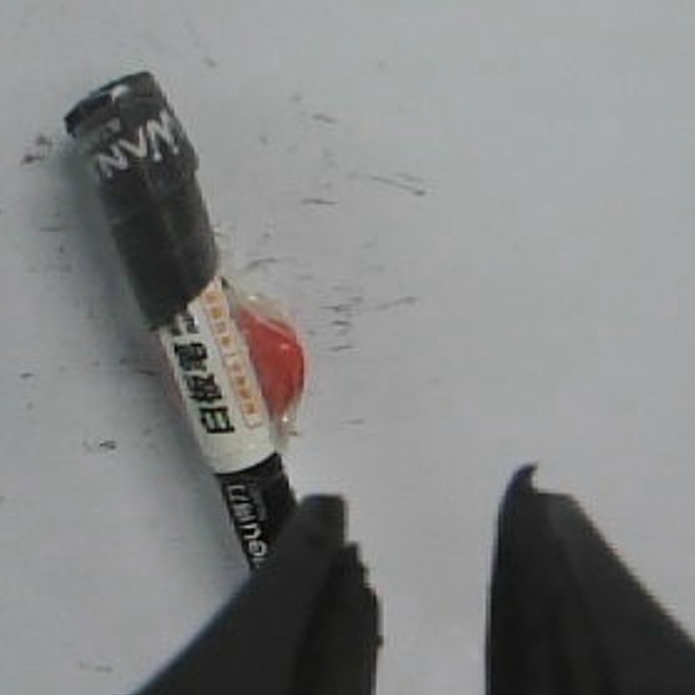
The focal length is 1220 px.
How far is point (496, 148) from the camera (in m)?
0.27
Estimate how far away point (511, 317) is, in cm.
28.1
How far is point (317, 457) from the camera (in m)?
0.29
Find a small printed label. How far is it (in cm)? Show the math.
Position in the image: (203, 342)
Edge pixels: (190, 308), (250, 466)
Size in the image = √((250 − 190)² + (466 − 308)²) = 169 px
Physical size ≈ 3.6 cm
Distance from the camera = focal length × physical size ÷ size in the image = 1220 × 3.6 ÷ 169 = 26.0 cm
